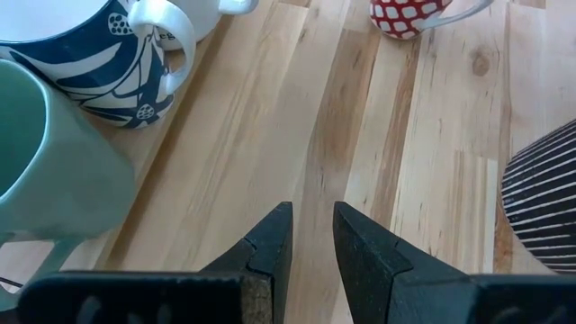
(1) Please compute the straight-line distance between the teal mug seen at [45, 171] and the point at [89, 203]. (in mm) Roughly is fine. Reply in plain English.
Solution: Just about 46 millimetres.
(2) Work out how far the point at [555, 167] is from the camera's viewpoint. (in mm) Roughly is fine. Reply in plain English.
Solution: That's 208 millimetres.
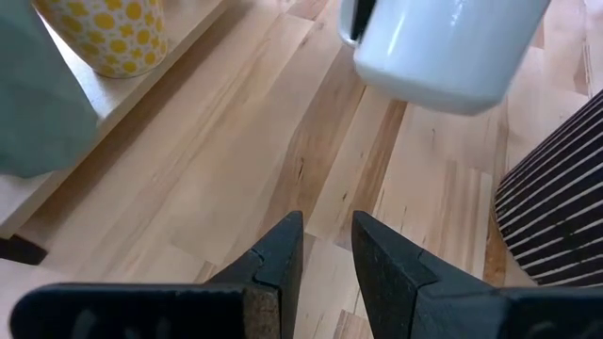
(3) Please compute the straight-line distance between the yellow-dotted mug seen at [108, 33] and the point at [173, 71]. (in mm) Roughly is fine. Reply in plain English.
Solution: Just about 110 millimetres.
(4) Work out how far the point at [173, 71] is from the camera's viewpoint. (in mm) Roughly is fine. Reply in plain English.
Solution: That's 311 millimetres.
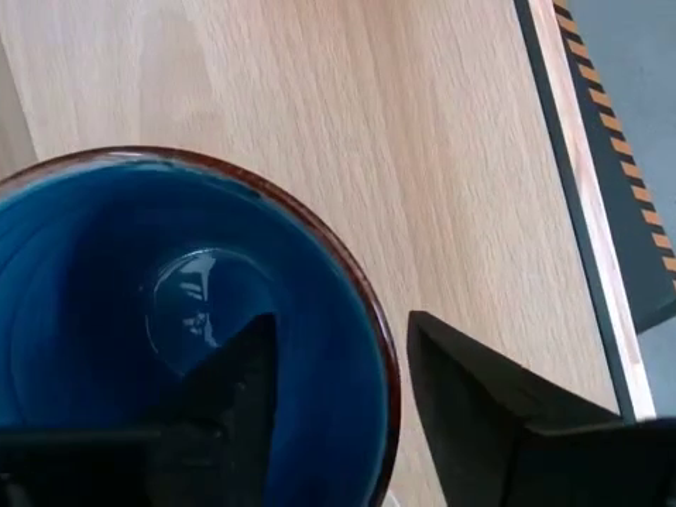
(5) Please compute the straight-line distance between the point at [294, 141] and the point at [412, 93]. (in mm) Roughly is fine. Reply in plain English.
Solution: Just about 50 millimetres.
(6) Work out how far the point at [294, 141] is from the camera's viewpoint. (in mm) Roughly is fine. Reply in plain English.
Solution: That's 176 millimetres.
